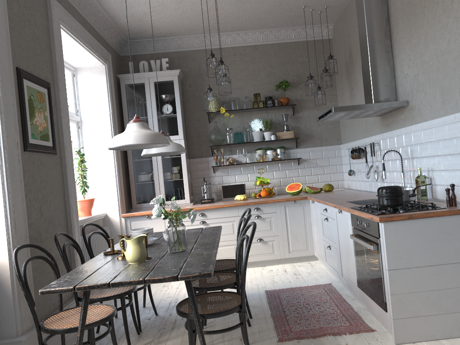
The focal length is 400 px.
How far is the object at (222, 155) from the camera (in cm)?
586.9
